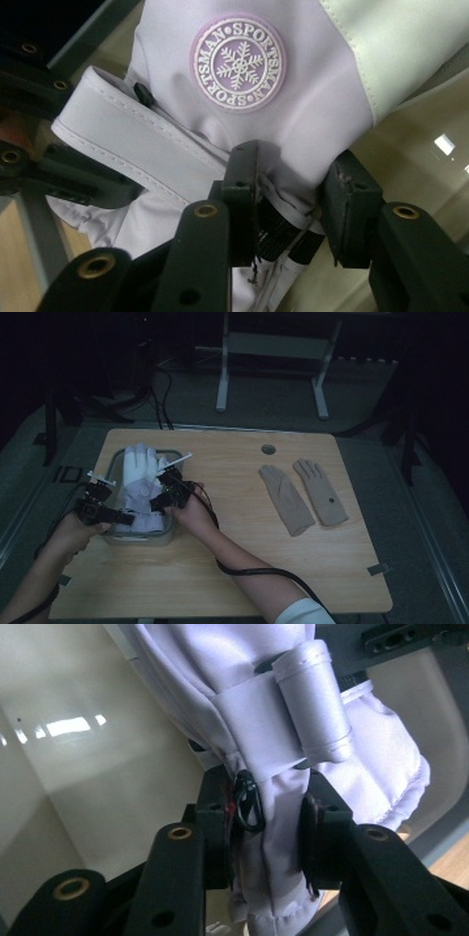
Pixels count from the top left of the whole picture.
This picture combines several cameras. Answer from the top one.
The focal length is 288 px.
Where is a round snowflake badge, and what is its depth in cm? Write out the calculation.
Position in the image: (237, 63)
Edge pixels: (193, 63), (284, 63)
Apparent span = 284 − 193 = 91 px
True span ≈ 2.8 cm
Distance from the camera = focal length × true span / apparent span = 288 × 2.8 / 91 = 8.9 cm
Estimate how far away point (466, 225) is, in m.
0.14
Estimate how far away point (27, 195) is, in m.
0.14
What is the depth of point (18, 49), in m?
0.13
